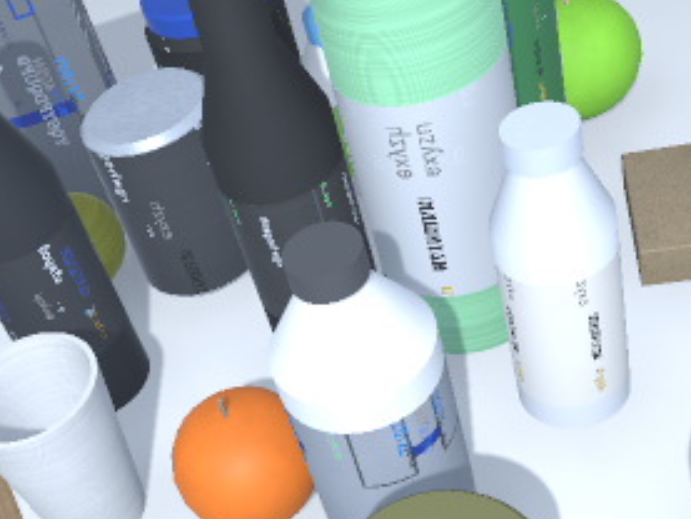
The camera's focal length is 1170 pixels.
lens-to-can at (x=163, y=180) distance	603 millimetres
lens-to-cup at (x=63, y=460) distance	489 millimetres
lens-to-box at (x=677, y=215) distance	590 millimetres
lens-to-pixel (x=250, y=368) distance	610 millimetres
lens-to-pixel (x=607, y=173) distance	661 millimetres
lens-to-pixel (x=31, y=395) distance	537 millimetres
